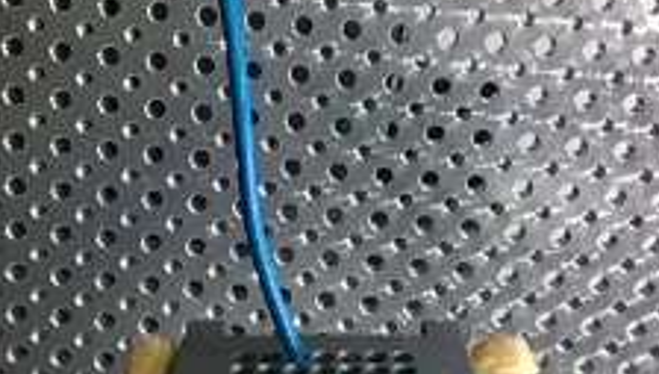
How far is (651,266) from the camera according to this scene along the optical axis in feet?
1.28

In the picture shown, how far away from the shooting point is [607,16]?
0.37 metres

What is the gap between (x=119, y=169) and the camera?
1.261ft

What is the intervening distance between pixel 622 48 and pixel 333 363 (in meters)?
0.29

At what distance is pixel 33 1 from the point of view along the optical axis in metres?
0.37

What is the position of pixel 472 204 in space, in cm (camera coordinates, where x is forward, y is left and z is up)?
(38.6, -6.2, -0.8)

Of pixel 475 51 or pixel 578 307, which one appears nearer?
pixel 475 51

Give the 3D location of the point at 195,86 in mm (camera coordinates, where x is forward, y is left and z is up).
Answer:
(376, 57, 42)

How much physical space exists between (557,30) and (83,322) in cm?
24.3

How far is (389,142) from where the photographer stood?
38.0 centimetres

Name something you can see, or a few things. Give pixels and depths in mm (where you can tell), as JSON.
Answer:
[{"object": "blue cable", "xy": [242, 128]}, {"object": "perforated worktop", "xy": [642, 157], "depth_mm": 380}]

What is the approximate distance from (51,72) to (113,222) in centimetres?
6.9

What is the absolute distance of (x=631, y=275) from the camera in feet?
1.29

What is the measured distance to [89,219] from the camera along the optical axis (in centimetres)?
39.2

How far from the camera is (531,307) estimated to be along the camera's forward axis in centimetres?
39.7

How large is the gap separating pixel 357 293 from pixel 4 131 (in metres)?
0.17

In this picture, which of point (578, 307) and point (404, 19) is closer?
point (404, 19)
